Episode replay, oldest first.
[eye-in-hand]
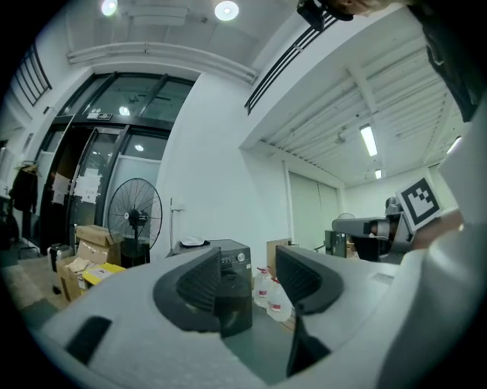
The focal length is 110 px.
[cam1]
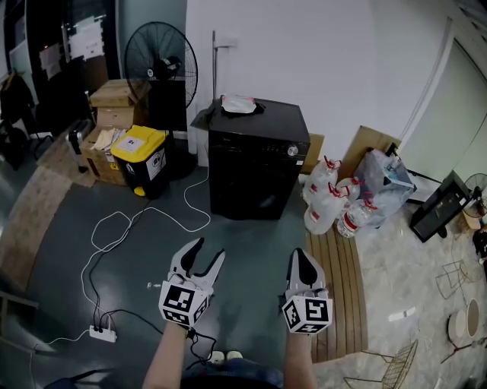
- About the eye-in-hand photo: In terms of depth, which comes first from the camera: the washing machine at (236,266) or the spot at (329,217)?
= washing machine at (236,266)
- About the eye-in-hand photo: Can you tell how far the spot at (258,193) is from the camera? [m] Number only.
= 2.0
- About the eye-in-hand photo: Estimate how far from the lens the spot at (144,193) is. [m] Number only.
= 1.2
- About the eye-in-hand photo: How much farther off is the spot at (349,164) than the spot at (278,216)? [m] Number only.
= 0.7
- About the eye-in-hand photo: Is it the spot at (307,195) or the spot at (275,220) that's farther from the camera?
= spot at (307,195)
